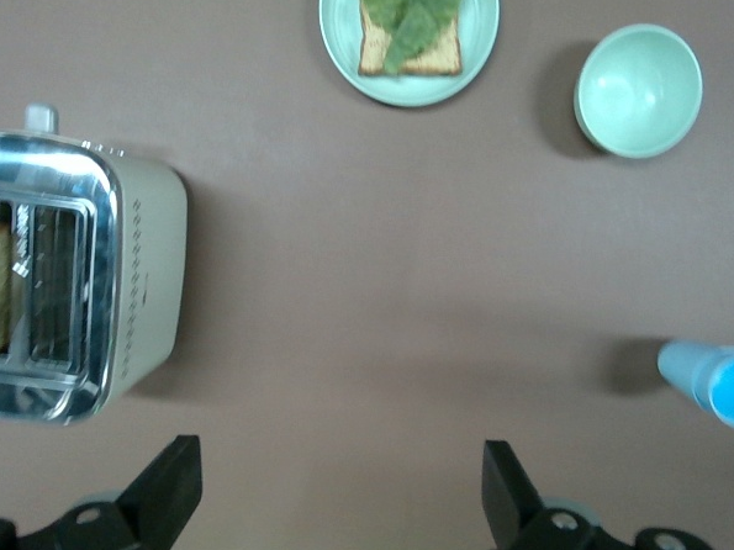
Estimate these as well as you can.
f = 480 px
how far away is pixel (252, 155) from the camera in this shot Around 570 millimeters.
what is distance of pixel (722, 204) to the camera About 585 millimeters from the camera.
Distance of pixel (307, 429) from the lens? Roughly 612 millimeters.
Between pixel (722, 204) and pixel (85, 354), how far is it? I get 727 millimeters.
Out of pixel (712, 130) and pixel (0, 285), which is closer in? Pixel (0, 285) sits closer.
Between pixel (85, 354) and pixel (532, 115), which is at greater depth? Pixel (532, 115) sits farther back.
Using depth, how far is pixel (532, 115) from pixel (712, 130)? About 223 millimeters.
